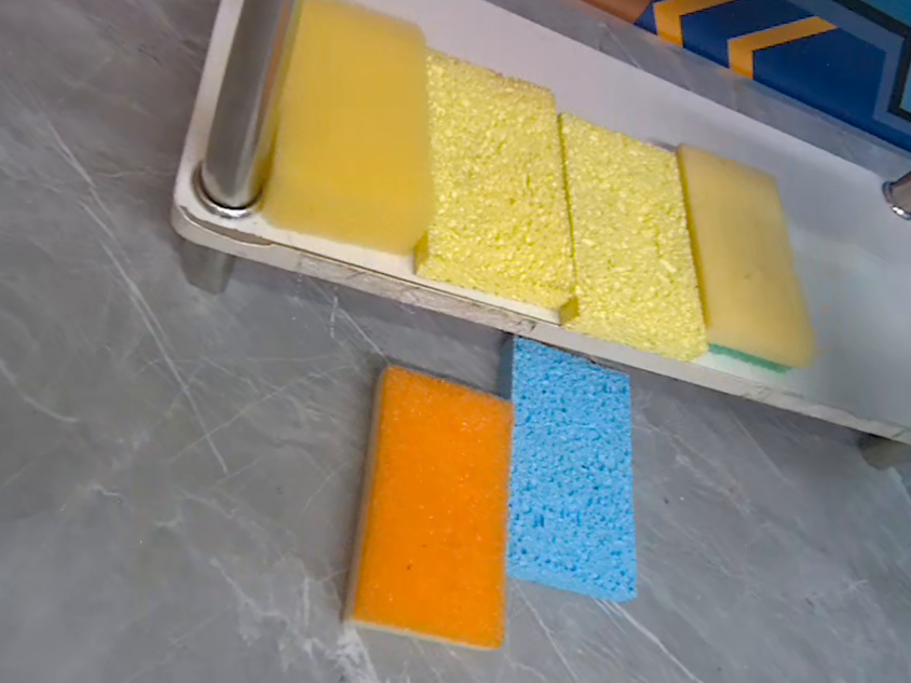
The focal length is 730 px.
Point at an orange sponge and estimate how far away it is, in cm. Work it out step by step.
Location: (431, 544)
Edge pixels: (423, 635), (459, 386)
Size in the image = sqrt((459 - 423)^2 + (635 - 386)^2) = 252 px
True size: about 11.3 cm
Depth = focal length * true size / size in the image = 730 * 11.3 / 252 = 32.7 cm
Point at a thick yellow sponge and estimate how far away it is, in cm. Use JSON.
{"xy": [494, 243], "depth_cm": 33.1}
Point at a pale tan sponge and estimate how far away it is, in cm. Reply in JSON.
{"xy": [351, 189], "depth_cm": 30.0}
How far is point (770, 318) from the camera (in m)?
0.380
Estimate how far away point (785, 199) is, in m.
0.472
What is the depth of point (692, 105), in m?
0.471
